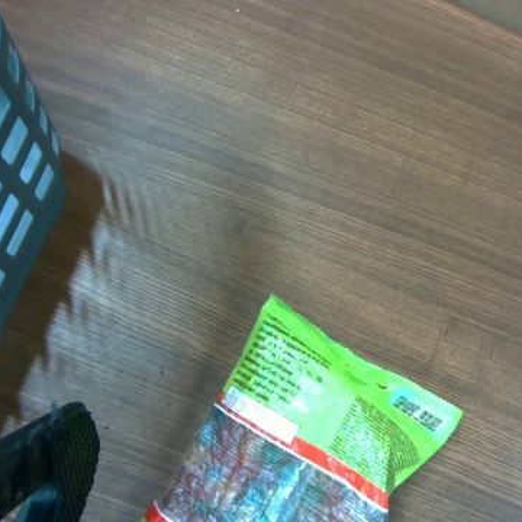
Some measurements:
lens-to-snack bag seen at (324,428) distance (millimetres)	270
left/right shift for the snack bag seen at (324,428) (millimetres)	4 to the left
